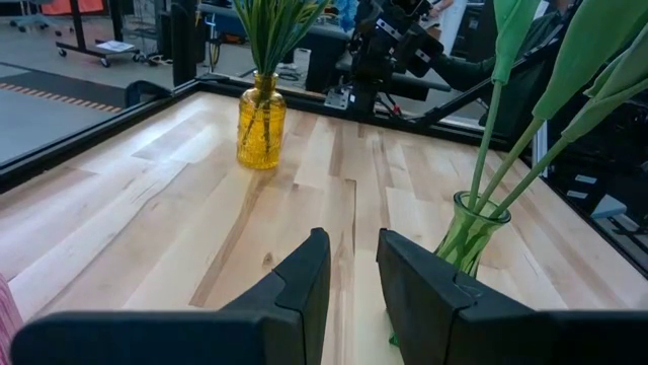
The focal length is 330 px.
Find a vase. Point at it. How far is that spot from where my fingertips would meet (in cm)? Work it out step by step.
Where the fingertips would meet: at (357, 242), depth ≈ 11.0 cm
Vase: at (261, 104), depth ≈ 43.3 cm
Ahead = object depth − fingertip depth = 43.3 − 11.0 = 32.3 cm
Right of the fingertips ≈ -9.6 cm
Down from the fingertips ≈ -12.5 cm
Straight-line distance = √(ahead² + right² + down²) = √(32.3² + (-9.6)² + (-12.5)²) = 35.9 cm
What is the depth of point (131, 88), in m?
0.586
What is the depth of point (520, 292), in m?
0.338
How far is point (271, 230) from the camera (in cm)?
35.3
